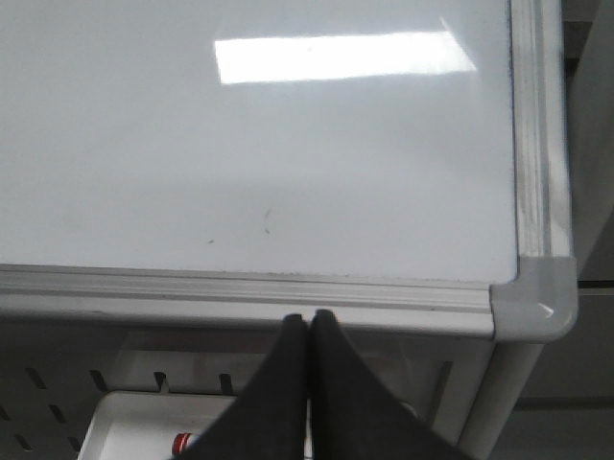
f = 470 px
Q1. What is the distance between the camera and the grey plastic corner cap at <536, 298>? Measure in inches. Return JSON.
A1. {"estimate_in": 6.9}

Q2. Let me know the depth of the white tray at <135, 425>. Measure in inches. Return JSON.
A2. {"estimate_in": 12.0}

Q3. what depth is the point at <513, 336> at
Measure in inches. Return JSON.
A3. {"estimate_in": 6.8}

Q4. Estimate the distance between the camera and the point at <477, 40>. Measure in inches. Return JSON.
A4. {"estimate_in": 7.8}

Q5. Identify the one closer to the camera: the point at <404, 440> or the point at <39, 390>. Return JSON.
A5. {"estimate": "point at <404, 440>"}

